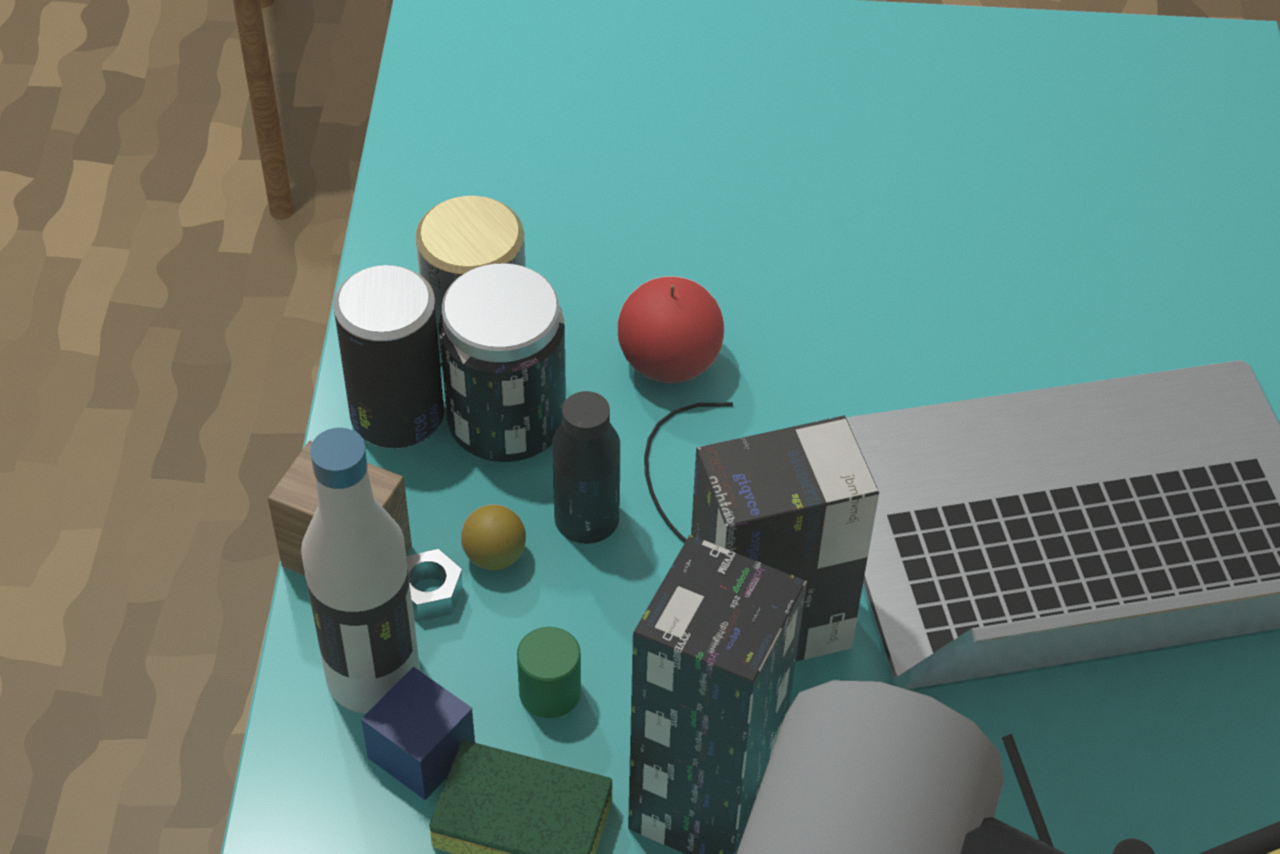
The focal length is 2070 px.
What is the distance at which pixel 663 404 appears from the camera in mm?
1461

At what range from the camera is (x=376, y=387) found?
1.376 m

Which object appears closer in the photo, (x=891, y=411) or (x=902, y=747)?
(x=902, y=747)

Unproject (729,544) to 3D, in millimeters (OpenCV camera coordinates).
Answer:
(52, 68, 1202)

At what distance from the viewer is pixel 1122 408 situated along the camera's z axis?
57.07 inches

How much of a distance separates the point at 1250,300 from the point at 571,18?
59.3 centimetres

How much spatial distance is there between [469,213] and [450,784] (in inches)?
15.88

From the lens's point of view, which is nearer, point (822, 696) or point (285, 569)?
point (822, 696)

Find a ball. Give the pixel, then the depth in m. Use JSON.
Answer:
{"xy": [493, 537], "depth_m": 1.339}

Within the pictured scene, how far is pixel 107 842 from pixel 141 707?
0.472 ft

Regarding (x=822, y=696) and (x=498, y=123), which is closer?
(x=822, y=696)

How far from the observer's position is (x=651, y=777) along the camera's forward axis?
1.191m

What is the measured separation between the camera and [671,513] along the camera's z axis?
140.1 centimetres

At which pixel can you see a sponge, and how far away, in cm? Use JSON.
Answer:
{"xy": [518, 805], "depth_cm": 123.2}

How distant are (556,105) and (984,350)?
1.326 ft

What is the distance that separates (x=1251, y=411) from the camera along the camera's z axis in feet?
4.756

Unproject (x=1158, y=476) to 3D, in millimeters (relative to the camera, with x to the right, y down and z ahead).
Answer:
(353, 34, 1411)

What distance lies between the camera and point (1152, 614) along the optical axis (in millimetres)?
1133

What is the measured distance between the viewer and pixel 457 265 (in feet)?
4.563
